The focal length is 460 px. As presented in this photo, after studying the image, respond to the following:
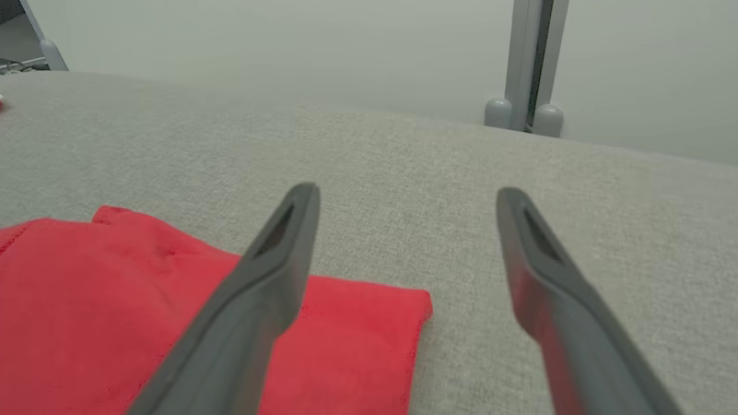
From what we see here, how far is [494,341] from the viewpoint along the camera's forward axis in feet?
0.669

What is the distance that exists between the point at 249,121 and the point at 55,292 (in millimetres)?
222

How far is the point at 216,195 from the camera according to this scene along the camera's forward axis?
30.5 cm

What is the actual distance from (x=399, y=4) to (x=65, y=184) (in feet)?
1.464

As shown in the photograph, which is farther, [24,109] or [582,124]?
[582,124]

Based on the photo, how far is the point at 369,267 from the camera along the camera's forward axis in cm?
24.4

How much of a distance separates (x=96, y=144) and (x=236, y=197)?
159 millimetres

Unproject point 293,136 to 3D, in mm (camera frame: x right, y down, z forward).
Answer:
(-61, -58, 366)

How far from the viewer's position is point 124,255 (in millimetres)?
221

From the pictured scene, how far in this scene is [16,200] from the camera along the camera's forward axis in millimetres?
324

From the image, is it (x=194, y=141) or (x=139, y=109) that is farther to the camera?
(x=139, y=109)

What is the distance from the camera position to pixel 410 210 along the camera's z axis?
277 mm

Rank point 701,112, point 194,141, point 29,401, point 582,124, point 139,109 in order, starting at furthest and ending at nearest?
1. point 582,124
2. point 701,112
3. point 139,109
4. point 194,141
5. point 29,401

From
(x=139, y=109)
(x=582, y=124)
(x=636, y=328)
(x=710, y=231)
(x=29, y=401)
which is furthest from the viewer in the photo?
(x=582, y=124)

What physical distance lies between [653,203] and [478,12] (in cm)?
38.0

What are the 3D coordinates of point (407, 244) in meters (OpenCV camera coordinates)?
(0.022, 0.020, 0.254)

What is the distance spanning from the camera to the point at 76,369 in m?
0.185

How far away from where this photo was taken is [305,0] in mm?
650

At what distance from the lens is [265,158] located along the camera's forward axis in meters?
0.339

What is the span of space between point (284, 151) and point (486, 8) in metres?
0.361

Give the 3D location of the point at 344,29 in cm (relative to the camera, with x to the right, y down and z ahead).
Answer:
(-3.8, -26.4, 65.3)

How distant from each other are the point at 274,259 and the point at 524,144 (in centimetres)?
29.8

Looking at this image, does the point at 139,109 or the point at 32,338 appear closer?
the point at 32,338
